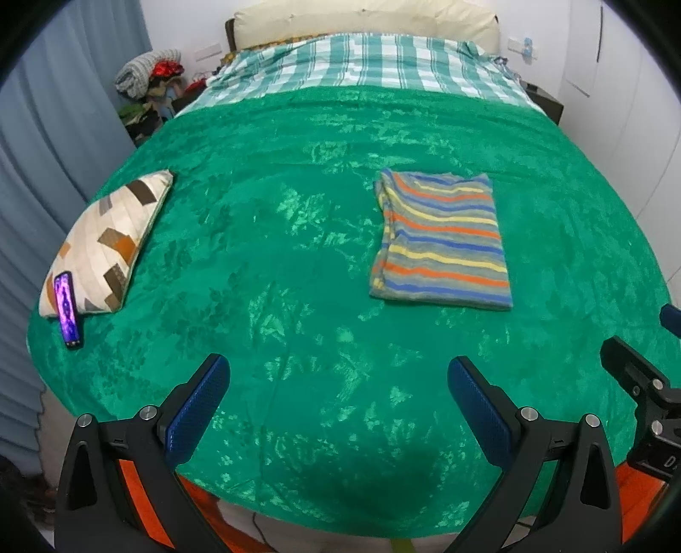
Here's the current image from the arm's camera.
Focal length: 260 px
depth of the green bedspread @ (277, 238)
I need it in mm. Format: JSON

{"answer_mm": 387}

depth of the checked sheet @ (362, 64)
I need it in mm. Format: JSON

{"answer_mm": 962}

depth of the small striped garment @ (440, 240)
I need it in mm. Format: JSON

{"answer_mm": 341}

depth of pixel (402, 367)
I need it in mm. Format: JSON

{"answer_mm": 272}

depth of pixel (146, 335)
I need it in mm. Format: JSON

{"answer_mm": 313}

